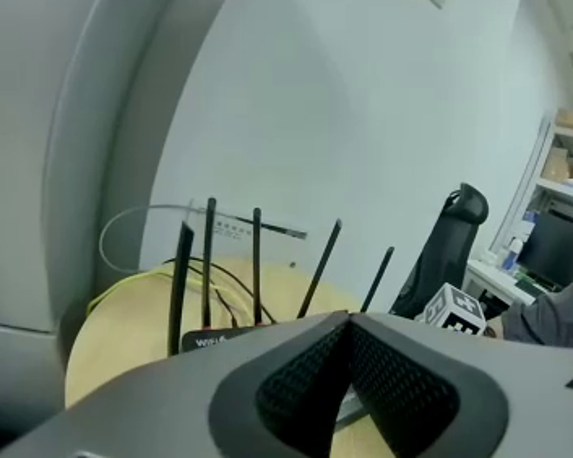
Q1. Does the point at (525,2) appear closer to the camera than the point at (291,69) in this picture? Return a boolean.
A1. false

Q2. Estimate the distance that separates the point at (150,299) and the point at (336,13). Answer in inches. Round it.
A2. 28

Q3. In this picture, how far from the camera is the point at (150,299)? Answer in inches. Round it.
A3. 16

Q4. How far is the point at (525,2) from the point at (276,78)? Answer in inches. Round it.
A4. 74

